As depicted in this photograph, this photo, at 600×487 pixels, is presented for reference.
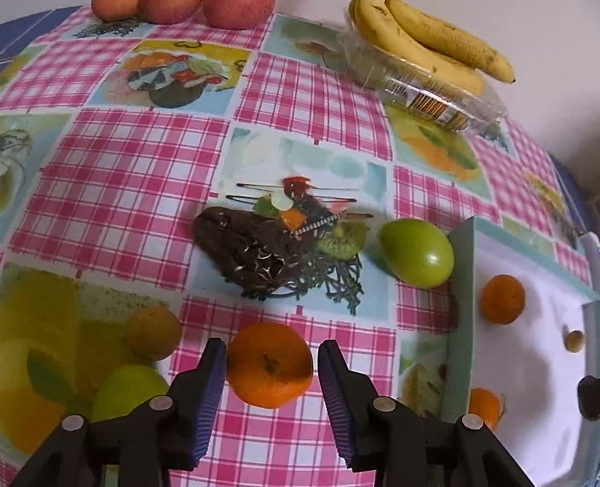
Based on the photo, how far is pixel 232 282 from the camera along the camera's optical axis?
0.153m

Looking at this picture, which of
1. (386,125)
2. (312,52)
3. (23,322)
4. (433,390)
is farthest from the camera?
(312,52)

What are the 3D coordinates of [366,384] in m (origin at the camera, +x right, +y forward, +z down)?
(0.021, 0.082, 0.042)

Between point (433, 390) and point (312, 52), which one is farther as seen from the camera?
point (312, 52)

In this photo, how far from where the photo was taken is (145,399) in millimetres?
90

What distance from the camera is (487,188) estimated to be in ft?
0.820

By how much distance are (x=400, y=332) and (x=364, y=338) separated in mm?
25

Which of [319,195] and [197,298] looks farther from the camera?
[319,195]

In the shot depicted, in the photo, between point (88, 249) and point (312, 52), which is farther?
point (312, 52)

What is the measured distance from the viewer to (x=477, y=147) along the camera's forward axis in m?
0.288

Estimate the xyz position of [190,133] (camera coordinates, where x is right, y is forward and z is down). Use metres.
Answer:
(-0.071, 0.183, -0.075)

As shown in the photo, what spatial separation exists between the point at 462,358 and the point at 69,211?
9.68 inches

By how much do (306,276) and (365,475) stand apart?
11.9 centimetres

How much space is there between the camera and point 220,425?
0.120 m

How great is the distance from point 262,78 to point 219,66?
0.130 ft

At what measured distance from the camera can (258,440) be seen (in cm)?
12.2

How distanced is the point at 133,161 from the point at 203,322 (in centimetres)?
11.1

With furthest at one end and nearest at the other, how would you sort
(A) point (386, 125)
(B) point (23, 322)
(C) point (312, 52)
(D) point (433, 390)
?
(C) point (312, 52) > (A) point (386, 125) > (D) point (433, 390) > (B) point (23, 322)

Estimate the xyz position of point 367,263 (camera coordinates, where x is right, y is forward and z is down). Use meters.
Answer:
(0.041, 0.181, 0.012)

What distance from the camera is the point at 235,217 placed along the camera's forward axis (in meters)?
0.153

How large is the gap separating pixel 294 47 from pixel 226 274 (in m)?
0.262

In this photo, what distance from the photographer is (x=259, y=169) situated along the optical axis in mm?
186

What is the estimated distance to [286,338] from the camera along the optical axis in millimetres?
106
